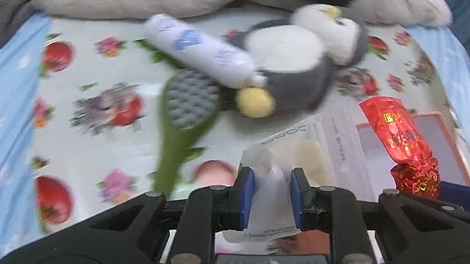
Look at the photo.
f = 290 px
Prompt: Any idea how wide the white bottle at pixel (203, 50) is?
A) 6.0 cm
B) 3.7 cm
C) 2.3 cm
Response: A

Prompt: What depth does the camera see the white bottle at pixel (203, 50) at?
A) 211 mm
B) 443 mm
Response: B

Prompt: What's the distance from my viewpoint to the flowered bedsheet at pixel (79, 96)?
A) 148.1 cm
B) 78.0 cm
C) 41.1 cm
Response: C

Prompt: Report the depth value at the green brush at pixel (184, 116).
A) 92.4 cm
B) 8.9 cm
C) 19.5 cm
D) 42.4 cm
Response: D

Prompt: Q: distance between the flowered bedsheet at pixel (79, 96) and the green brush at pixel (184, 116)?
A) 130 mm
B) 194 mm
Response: B

